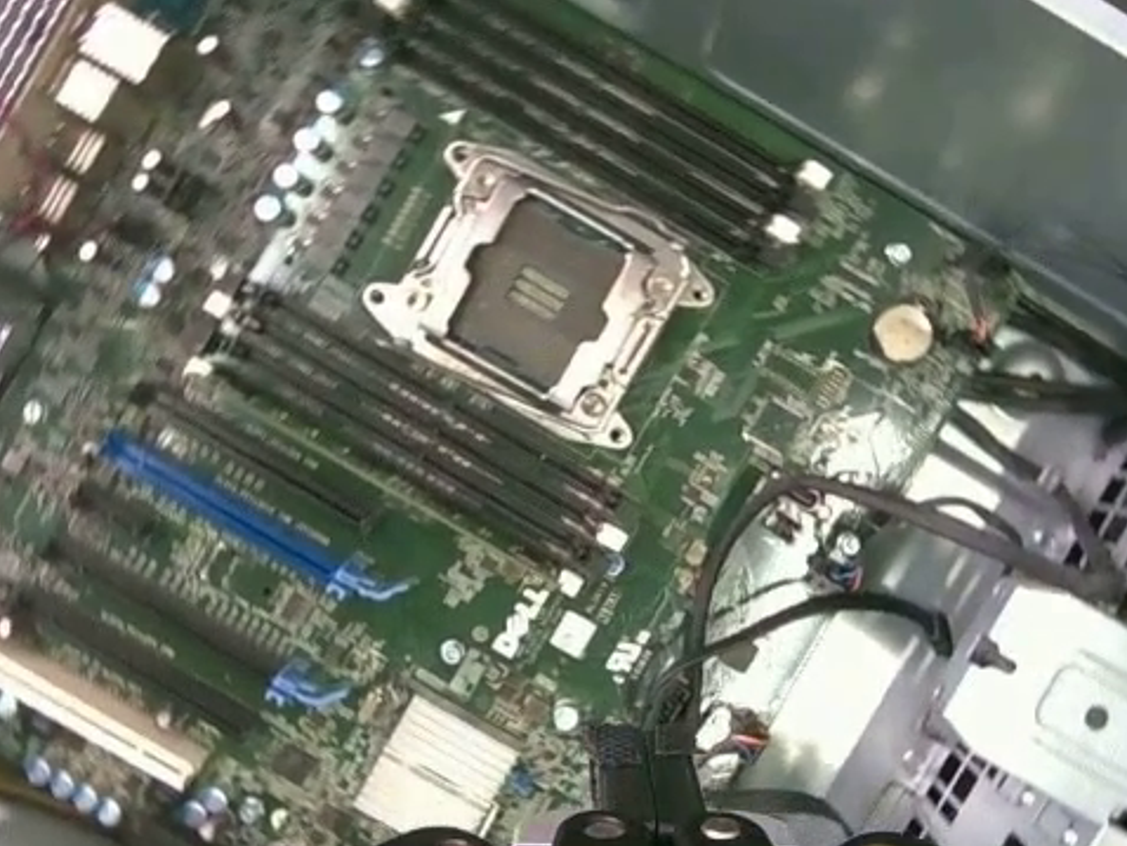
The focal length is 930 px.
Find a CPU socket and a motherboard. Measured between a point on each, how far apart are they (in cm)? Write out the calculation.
CPU socket: pixel (543, 288), depth ≈ 31.5 cm
Motherboard: pixel (449, 300), depth ≈ 30.9 cm
Offset in the image plane ≈ 3.1 cm
Depth offset = 31.5 - 30.9 = 0.6 cm
Total distance = √(offset in the image plane² + depth offset²) = √(3.1² + 0.6²) = 3.2 cm
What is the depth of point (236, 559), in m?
0.32
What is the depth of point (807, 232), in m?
0.32
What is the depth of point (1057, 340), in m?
0.34
